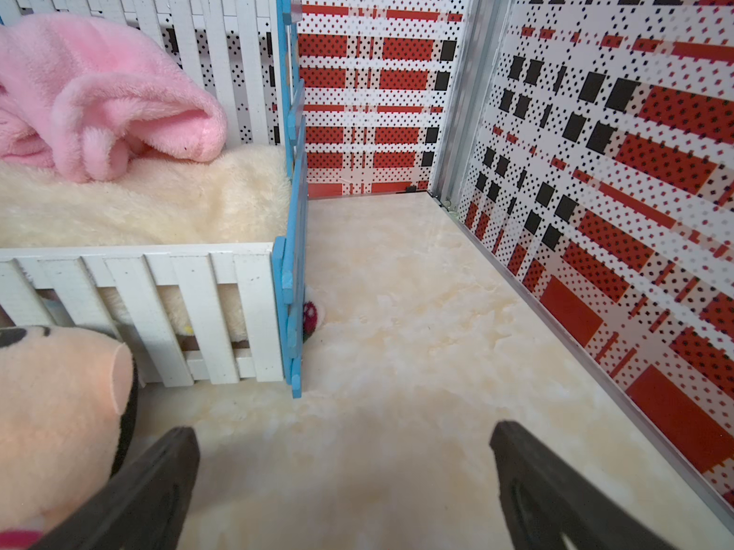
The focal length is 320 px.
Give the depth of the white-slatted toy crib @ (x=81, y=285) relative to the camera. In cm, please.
15.0

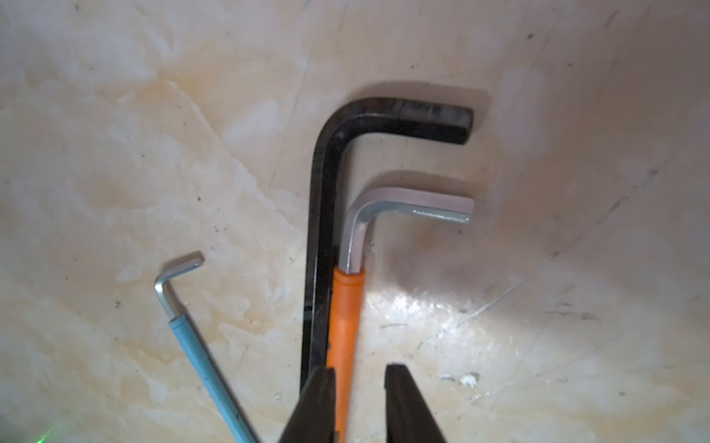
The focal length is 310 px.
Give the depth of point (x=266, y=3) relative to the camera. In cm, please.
10.1

